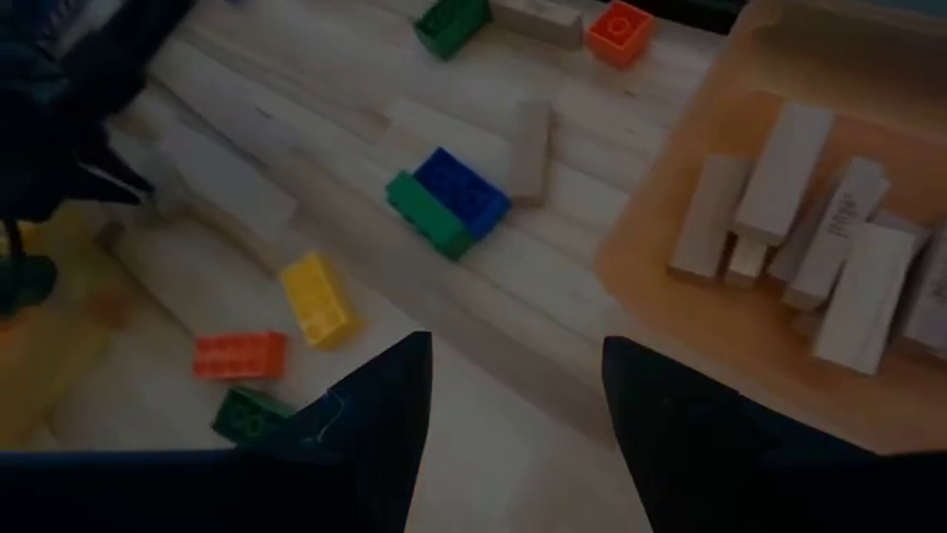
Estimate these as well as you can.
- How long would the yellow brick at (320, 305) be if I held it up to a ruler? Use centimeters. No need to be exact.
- 7 cm
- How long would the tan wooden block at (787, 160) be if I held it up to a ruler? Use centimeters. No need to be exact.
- 8 cm
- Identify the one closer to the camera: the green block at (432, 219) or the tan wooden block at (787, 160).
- the tan wooden block
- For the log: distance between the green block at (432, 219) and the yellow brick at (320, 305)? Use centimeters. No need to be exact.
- 10 cm
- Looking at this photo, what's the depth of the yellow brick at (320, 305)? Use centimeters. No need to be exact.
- 33 cm
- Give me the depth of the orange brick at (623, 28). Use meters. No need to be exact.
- 0.33 m
